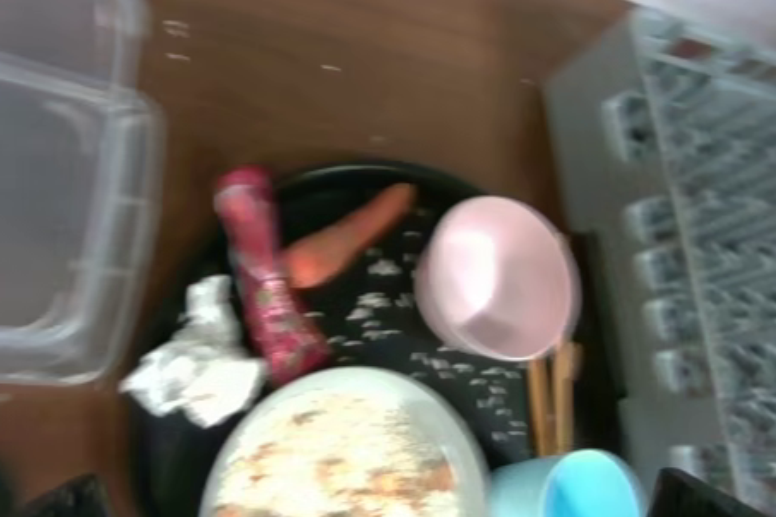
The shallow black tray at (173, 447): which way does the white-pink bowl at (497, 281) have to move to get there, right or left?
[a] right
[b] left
[b] left
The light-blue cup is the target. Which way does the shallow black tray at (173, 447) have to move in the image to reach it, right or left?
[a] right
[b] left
[a] right
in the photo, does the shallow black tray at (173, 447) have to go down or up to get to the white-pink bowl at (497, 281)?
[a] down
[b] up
[b] up
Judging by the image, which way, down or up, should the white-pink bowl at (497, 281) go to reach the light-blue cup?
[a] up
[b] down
[b] down
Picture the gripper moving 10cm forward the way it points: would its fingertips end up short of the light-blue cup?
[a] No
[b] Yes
[b] Yes
